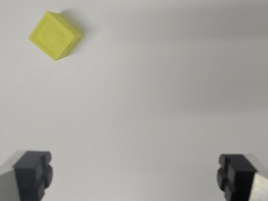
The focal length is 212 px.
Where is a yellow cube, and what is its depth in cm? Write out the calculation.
Location: (56, 35)
Opposite edges: (43, 50), (67, 21)
Size in pixels = √((67 − 43)² + (50 − 21)²) = 38 px
Real size ≈ 6.2 cm
Distance = focal length × real size ÷ size in pixels = 212 × 6.2 ÷ 38 = 34.6 cm
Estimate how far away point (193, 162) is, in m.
0.45
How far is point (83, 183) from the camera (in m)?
0.48
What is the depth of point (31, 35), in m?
0.34
